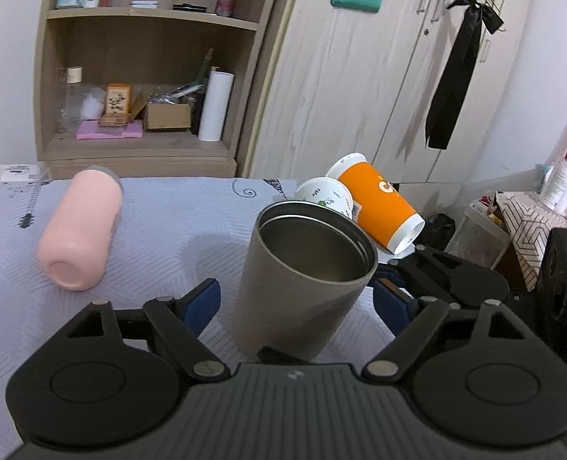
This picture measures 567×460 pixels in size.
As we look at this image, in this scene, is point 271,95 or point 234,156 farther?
point 234,156

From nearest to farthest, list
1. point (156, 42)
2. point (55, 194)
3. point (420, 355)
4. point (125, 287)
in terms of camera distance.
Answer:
point (420, 355) < point (125, 287) < point (55, 194) < point (156, 42)

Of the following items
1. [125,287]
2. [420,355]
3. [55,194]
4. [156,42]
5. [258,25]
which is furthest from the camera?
[156,42]

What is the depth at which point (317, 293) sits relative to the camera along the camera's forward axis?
0.461 feet

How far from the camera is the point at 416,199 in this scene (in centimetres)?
109.1

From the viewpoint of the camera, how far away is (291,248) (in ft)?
0.642

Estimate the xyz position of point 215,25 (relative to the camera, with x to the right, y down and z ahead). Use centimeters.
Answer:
(-19.9, -57.8, 67.7)

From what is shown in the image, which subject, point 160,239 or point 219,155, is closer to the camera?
point 160,239

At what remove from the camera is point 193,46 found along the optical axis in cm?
69.5

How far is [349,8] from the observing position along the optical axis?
493 mm

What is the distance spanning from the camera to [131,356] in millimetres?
61

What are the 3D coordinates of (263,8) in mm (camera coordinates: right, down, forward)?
(-47, -459, 488)

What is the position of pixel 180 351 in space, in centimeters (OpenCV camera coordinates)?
(-2.6, 3.1, 6.8)

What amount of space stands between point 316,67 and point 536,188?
0.880 metres

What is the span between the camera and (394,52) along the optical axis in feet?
1.986

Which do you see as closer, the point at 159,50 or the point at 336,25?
the point at 336,25

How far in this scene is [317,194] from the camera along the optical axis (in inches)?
12.41

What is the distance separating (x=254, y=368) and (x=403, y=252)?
349mm

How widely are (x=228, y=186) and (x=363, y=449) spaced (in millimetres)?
371

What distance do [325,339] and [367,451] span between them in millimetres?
142

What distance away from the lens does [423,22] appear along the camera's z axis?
57.3cm

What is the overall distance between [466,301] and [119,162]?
0.635 m

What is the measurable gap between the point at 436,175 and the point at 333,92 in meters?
0.664
